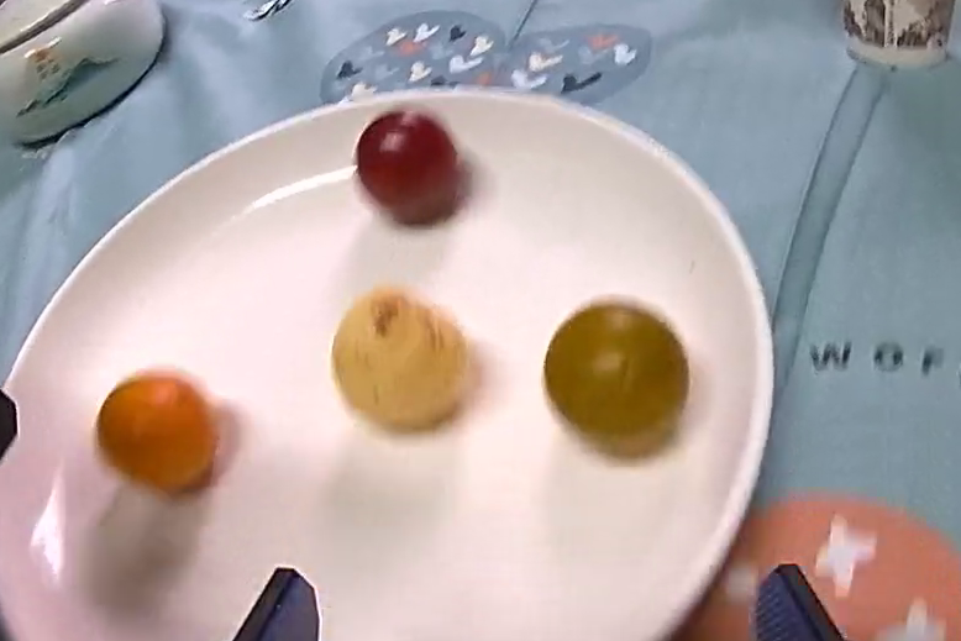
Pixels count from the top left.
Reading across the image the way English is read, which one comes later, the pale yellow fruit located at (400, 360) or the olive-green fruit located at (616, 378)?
the olive-green fruit
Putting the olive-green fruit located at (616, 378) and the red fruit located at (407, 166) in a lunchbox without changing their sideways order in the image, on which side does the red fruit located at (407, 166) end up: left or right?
left
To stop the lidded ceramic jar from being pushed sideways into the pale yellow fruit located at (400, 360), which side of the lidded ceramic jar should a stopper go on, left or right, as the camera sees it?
right
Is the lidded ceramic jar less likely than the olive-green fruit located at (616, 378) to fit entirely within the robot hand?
yes
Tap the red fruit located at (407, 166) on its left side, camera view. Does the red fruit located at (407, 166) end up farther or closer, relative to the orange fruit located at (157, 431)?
farther
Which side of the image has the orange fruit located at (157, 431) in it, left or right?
left
